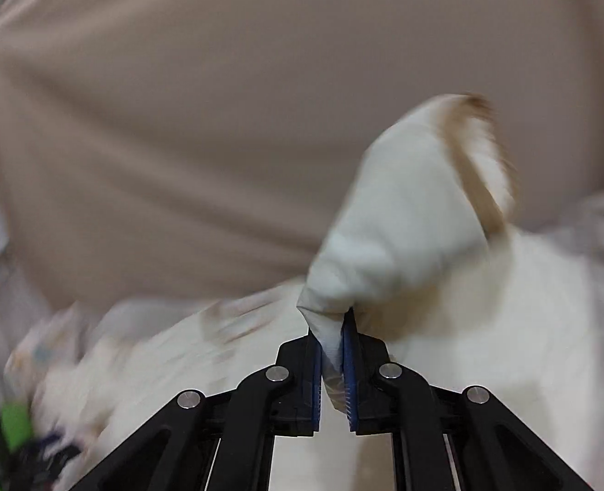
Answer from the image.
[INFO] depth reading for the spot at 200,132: 33.2 centimetres.
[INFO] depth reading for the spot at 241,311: 44.4 centimetres.
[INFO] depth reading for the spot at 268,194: 38.5 centimetres.
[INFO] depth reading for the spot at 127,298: 57.8 centimetres.
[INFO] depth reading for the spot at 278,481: 20.8 centimetres.
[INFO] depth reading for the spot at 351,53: 25.3 centimetres.
